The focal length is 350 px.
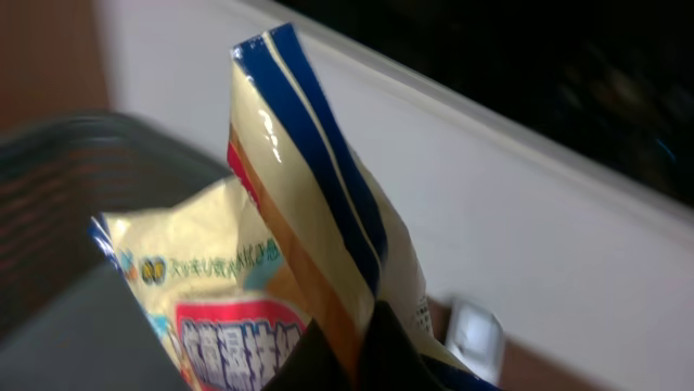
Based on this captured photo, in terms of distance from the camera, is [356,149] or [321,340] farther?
[356,149]

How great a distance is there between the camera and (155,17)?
579 millimetres

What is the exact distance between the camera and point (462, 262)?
0.62m

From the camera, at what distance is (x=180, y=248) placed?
16.4cm

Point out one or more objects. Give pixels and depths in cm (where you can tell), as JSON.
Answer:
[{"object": "scanner", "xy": [475, 339], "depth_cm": 60.2}, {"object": "dark mesh basket", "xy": [65, 163]}, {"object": "yellow snack bag", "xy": [304, 217], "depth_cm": 7.6}]

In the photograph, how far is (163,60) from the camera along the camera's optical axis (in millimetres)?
626

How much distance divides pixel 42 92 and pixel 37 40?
3.35 inches

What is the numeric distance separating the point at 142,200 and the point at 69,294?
16.0cm

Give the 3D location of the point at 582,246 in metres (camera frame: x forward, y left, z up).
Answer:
(0.520, -0.348, -0.074)

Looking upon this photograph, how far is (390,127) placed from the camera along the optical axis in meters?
0.53

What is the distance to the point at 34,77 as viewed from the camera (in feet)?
1.86

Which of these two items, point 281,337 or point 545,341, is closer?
point 281,337

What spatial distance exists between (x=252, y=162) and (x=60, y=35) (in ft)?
2.31

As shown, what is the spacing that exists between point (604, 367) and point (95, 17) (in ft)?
3.57

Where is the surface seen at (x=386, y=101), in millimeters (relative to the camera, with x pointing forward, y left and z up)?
(507, -53, 136)

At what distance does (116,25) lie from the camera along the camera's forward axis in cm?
59.7

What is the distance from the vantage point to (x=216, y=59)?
0.58m

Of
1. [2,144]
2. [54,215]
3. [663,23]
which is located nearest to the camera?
[2,144]
